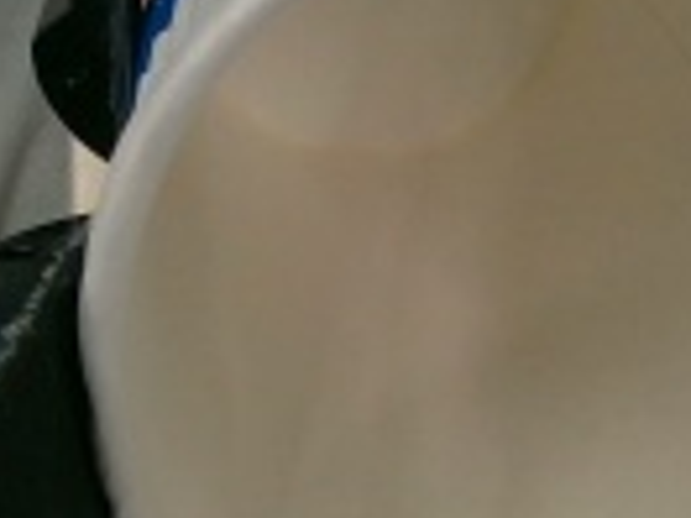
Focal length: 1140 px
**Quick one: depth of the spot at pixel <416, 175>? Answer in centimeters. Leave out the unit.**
16.8

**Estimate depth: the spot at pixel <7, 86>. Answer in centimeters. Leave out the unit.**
31.9

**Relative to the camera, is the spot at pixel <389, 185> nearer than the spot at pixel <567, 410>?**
No

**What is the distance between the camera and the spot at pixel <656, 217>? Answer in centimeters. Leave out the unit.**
12.6

